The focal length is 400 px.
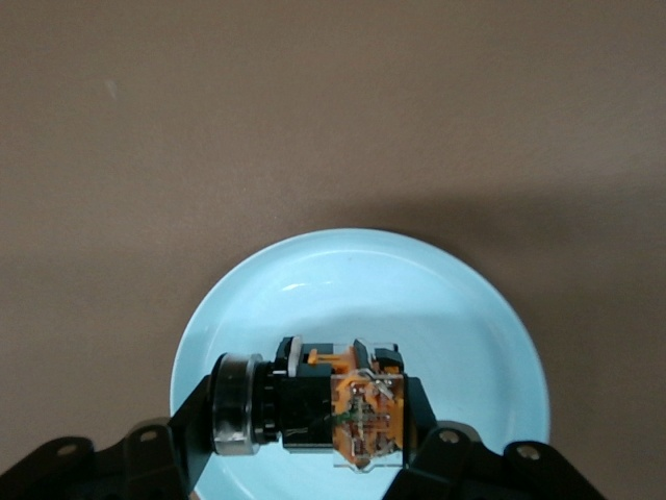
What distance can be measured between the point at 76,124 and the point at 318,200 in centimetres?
13.9

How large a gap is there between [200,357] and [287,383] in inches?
3.78

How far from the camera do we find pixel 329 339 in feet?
0.687

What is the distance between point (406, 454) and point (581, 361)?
124mm

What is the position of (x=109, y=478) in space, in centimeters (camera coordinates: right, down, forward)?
(-5.8, 5.7, 10.2)

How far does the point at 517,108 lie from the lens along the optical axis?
193 mm

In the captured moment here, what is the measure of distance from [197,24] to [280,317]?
0.156 metres

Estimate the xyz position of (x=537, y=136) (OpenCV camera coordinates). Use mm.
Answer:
(97, -57, 194)

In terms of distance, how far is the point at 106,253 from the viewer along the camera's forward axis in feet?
0.731

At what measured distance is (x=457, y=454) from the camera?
0.340 ft

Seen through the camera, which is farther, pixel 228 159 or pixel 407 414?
pixel 228 159

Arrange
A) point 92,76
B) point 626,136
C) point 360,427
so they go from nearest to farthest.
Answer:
point 360,427, point 626,136, point 92,76

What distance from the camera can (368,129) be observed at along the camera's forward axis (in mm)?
201

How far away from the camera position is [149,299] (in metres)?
0.223

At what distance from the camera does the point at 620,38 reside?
0.608ft

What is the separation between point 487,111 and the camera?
0.639 feet

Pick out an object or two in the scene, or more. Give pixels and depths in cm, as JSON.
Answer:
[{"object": "orange switch", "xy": [359, 408], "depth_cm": 13.1}]

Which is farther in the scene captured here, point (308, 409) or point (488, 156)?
point (488, 156)
